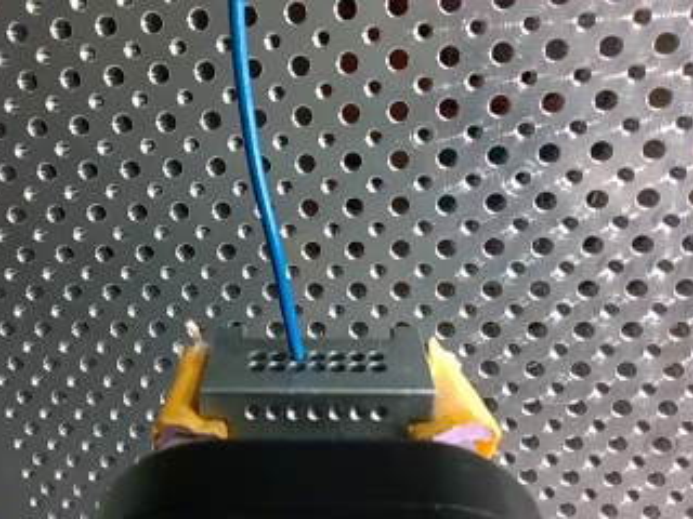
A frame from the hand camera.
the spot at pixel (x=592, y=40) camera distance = 26.0 cm
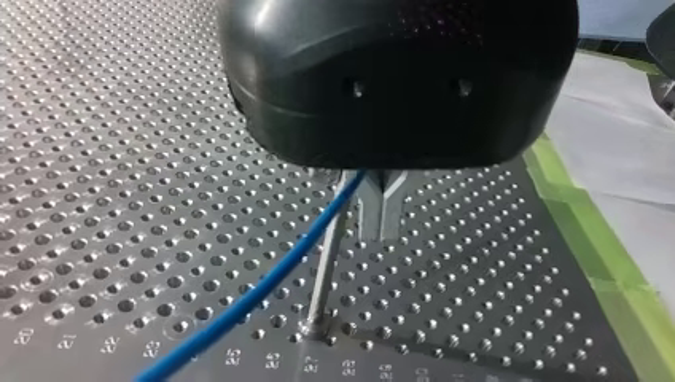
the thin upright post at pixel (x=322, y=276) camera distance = 24.2 cm
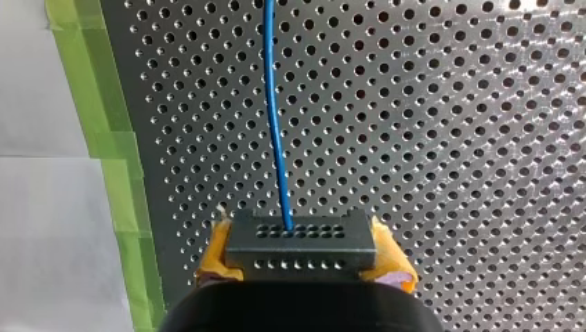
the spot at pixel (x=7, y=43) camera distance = 37.7 cm
